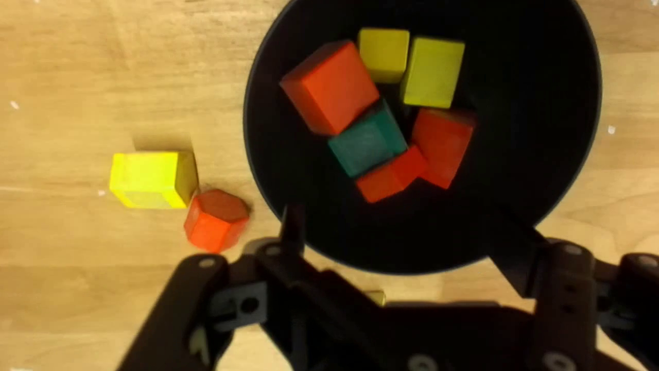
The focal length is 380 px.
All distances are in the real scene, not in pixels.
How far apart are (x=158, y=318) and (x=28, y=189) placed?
265mm

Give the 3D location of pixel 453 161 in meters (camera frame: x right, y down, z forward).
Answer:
(0.069, -0.015, 0.212)

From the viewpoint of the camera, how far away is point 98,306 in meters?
0.327

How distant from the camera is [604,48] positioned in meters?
0.226

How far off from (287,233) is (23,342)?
1.216ft

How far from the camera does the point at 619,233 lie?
0.283 meters

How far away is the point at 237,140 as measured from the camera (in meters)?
0.257

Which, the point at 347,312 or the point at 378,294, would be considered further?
the point at 378,294

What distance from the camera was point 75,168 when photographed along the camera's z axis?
269 millimetres

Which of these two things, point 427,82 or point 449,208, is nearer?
point 427,82

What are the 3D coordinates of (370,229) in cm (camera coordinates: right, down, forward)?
(2.5, 2.7, 24.1)

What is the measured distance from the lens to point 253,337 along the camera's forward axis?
34.0 cm

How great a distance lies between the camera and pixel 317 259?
300 mm

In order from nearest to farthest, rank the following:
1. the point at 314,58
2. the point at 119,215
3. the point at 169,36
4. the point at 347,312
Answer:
1. the point at 347,312
2. the point at 314,58
3. the point at 169,36
4. the point at 119,215

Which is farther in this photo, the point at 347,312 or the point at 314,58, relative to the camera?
the point at 314,58

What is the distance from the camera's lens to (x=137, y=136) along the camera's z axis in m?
0.257

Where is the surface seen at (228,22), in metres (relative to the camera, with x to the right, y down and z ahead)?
(-0.061, -0.098, 0.224)

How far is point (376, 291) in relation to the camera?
1.026 feet

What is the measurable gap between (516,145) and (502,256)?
0.308 feet

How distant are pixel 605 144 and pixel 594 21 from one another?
8.1 centimetres

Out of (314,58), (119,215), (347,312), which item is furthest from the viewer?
(119,215)

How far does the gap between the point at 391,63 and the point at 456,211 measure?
9.6 cm

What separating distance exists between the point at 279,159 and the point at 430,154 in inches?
3.41
